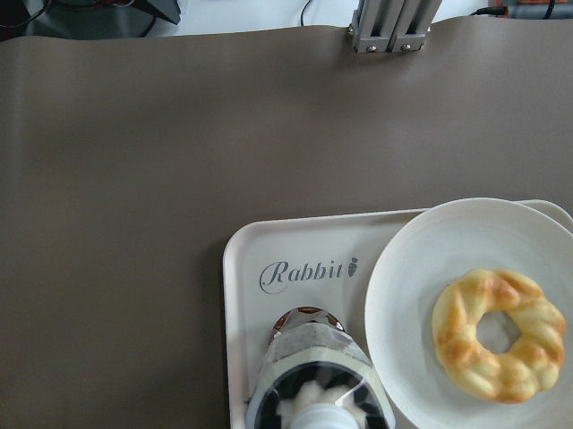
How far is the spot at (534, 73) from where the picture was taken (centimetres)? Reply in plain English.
39.6 cm from the camera.
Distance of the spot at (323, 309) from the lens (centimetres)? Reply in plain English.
Its depth is about 34.0 cm.
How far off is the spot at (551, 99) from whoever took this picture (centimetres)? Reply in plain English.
Close to 39.1 cm.
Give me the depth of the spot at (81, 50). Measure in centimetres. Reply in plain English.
About 41.1 cm.
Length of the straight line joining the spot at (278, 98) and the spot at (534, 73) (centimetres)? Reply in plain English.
~24.6 cm
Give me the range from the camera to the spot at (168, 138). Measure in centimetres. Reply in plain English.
39.2 cm or so.
